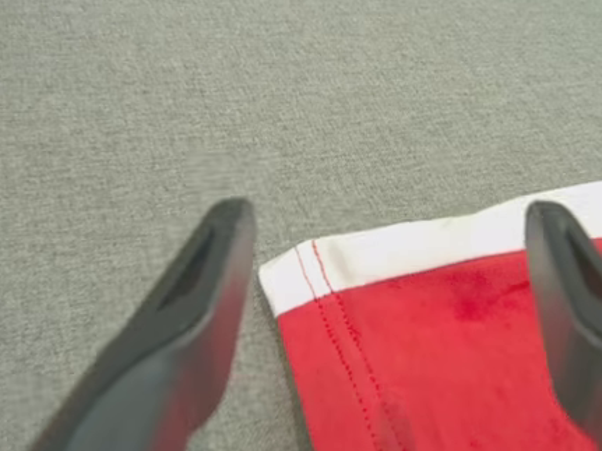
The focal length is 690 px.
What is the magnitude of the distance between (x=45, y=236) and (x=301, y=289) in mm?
68

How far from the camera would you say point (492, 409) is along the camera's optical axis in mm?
157

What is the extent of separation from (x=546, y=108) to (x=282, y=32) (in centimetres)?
11.0

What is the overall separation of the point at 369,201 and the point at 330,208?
0.01m

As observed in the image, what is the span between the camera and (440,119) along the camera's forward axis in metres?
0.24

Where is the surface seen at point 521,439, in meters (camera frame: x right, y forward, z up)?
(0.050, 0.153, -0.048)

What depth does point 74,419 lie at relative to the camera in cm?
6.9

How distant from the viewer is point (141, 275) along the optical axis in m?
0.18

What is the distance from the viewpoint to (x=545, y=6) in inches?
12.80

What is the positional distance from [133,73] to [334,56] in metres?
0.07

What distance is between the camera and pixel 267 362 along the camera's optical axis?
6.84 inches

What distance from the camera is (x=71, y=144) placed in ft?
0.67

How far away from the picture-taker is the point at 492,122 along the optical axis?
250mm

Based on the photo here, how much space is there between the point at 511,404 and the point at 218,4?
0.19 meters

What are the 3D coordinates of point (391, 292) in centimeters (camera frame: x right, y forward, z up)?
(2.4, 17.4, -1.7)

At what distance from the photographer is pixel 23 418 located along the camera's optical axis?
0.509 ft

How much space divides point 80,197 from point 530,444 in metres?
0.13

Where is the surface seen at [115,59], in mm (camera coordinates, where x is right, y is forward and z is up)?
(-62, 233, 56)
